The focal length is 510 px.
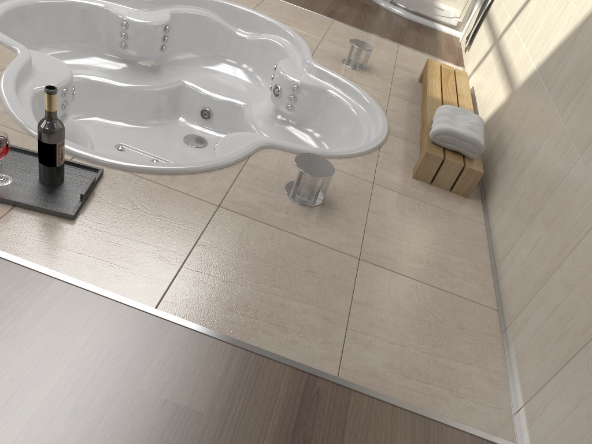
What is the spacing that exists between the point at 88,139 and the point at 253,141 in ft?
3.02

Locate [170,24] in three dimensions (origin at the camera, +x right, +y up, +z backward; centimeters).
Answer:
(-76, 120, -311)

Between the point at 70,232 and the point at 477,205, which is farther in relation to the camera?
the point at 477,205

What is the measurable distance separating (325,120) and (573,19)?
51.3 inches

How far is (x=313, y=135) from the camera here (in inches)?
118

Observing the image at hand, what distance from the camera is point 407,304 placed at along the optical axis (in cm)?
160

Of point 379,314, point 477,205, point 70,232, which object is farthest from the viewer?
point 477,205

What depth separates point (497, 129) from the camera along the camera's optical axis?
2467mm

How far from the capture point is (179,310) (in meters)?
1.33

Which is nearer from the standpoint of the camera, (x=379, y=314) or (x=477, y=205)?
(x=379, y=314)

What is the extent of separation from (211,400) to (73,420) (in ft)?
0.95

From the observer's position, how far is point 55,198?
1501 millimetres

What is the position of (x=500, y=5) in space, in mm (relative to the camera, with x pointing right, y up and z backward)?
(1330, 1406, -3328)

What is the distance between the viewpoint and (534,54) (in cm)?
234

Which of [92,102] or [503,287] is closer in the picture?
[503,287]

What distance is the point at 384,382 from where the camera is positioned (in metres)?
1.34

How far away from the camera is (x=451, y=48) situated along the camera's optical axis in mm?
4025

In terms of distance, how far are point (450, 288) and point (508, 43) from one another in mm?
1768

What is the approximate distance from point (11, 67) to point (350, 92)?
5.36ft

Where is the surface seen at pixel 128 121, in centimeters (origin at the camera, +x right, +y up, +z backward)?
(-100, 60, -306)

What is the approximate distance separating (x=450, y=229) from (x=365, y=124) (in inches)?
34.1

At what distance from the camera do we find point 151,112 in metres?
3.10

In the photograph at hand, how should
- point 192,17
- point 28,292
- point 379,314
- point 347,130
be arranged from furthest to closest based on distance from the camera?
point 192,17
point 347,130
point 379,314
point 28,292
